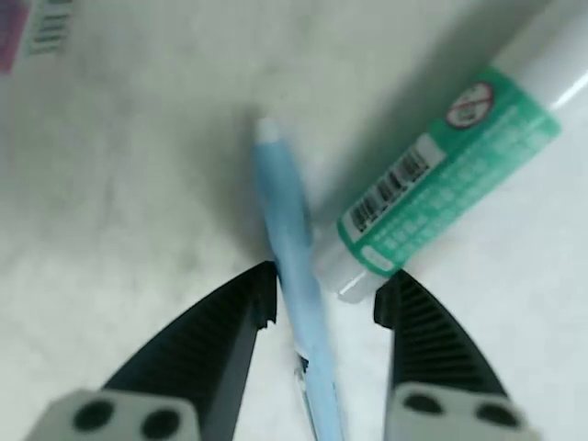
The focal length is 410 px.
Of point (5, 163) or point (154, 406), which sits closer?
point (154, 406)

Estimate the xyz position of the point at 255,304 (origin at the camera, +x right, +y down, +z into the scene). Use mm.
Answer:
(-13, 24, 117)

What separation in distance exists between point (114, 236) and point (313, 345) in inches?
2.98

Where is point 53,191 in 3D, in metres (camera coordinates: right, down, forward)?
(-0.079, -0.009, 0.132)

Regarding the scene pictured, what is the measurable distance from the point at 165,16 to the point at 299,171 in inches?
2.02

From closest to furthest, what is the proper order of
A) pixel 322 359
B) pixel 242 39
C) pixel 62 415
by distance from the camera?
pixel 62 415 → pixel 242 39 → pixel 322 359

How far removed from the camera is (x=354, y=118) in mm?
109

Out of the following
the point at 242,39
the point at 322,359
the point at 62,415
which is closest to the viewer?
the point at 62,415

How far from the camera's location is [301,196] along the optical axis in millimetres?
121

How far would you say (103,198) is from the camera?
131mm

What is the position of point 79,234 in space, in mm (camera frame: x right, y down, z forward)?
(-75, 5, 139)

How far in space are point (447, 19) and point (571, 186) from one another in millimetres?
52

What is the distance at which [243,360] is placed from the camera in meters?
0.108

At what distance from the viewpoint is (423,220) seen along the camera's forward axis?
0.107 metres

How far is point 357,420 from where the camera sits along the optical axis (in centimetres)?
16.7

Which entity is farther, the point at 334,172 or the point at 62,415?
the point at 334,172

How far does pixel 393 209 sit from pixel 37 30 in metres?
0.104

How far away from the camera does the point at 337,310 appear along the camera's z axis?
0.142 metres

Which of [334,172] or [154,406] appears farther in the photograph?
[334,172]

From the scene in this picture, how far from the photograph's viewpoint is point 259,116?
112mm

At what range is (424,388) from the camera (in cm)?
8.2

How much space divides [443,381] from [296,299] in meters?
0.056

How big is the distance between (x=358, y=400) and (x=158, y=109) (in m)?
0.126
